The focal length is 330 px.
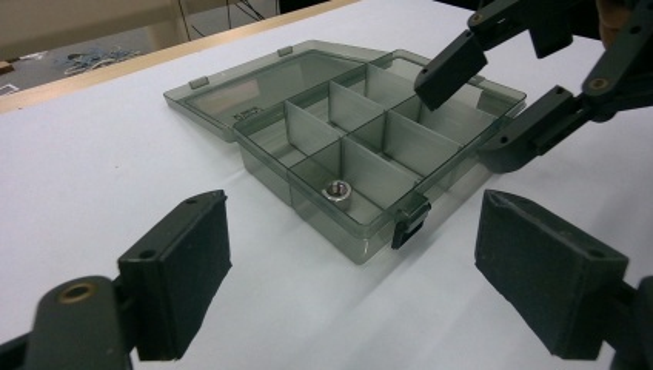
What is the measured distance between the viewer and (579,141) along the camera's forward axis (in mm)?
293

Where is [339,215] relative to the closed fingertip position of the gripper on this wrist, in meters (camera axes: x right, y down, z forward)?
(-0.003, 0.010, 0.067)

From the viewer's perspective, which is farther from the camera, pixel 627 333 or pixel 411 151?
pixel 411 151

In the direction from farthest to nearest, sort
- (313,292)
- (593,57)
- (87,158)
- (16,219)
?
(593,57) → (87,158) → (16,219) → (313,292)

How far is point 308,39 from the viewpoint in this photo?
0.460 metres

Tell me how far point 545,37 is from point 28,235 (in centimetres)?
33.6

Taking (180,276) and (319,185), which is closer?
(180,276)

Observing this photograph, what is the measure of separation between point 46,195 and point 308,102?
0.210 m

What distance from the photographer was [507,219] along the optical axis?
0.079 meters

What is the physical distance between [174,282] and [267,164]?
0.503ft

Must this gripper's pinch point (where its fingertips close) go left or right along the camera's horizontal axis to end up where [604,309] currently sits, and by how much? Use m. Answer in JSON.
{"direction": "right", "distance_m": 0.041}

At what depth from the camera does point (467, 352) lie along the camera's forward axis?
166 mm

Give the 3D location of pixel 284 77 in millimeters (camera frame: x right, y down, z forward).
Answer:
(-46, -120, 375)

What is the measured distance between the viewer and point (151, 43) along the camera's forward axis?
176.1 cm

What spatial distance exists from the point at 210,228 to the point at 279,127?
7.68 inches

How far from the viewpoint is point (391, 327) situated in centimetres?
17.5

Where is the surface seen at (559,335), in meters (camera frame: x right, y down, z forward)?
(0.046, 0.030, 0.065)

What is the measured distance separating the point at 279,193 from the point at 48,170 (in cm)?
19.3

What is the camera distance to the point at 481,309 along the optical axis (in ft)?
0.597

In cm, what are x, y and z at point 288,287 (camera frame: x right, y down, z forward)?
(-2.1, 5.9, 19.2)

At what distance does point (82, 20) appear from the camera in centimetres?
121.7

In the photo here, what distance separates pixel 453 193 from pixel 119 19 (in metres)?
1.512

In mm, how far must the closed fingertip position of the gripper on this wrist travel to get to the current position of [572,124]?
94

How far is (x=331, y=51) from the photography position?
1.397ft

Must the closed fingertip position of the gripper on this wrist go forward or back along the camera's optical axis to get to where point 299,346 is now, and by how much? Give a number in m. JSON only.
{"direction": "forward", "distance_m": 0.056}

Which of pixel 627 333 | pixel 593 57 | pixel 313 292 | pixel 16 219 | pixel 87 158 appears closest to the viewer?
pixel 627 333
